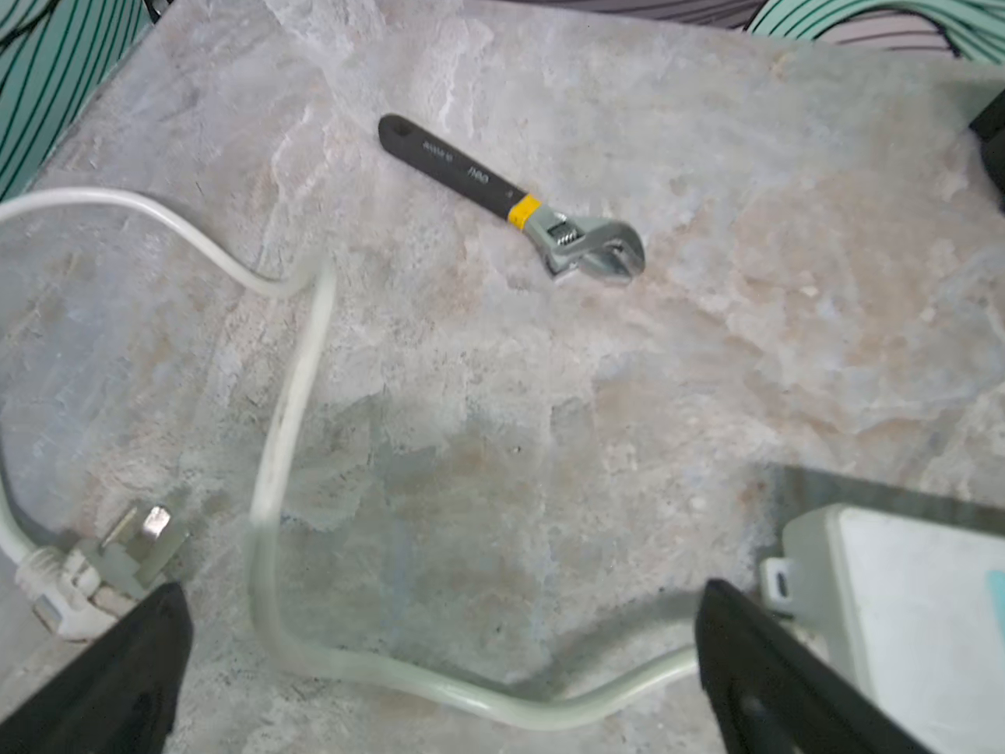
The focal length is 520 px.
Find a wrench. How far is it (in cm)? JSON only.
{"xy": [597, 245], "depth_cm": 24.8}
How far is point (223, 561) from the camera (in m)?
0.180
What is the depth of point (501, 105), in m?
0.314
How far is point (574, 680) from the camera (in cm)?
16.6
